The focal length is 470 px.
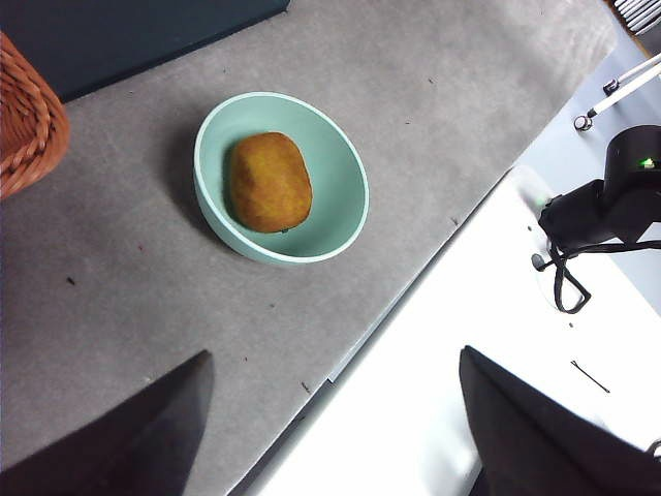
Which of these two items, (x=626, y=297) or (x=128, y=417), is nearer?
(x=128, y=417)

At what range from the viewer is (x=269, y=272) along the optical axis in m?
0.334

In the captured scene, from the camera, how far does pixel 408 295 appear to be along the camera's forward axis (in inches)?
15.34

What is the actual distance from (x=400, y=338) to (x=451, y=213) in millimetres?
142

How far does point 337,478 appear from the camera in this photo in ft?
1.008

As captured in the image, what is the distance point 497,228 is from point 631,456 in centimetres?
41.4

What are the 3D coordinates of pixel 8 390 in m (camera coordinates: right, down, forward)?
(-0.168, 0.072, 0.239)

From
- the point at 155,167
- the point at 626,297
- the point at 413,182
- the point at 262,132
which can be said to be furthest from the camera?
the point at 626,297

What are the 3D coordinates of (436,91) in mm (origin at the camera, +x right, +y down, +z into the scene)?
(103, -166, 495)

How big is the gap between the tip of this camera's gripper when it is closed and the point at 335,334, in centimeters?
22.1

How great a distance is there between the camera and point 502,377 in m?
0.102

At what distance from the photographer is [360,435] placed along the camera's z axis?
1.066ft

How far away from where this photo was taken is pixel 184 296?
0.298 meters

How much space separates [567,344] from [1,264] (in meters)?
0.466

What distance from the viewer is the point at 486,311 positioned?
1.392 ft

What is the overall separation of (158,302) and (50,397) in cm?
7.4

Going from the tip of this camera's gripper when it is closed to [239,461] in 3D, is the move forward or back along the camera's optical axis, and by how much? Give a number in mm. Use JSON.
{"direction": "forward", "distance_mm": 158}

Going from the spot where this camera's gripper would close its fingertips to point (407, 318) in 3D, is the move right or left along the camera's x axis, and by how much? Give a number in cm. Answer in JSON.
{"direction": "right", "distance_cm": 5.5}

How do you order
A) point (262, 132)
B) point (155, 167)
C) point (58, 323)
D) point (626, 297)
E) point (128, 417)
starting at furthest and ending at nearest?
point (626, 297), point (262, 132), point (155, 167), point (58, 323), point (128, 417)

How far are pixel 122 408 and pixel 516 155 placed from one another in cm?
51.8

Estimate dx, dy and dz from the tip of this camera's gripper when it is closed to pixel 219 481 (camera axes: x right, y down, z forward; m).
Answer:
(-0.070, 0.105, 0.150)

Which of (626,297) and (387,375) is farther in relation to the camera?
(626,297)

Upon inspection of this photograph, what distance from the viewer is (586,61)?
693 mm

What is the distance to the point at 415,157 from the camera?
1.464ft

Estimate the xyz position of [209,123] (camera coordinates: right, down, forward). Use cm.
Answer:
(-7.9, -7.7, 28.8)

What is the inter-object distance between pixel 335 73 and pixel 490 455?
388 mm

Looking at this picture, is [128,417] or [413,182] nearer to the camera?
[128,417]
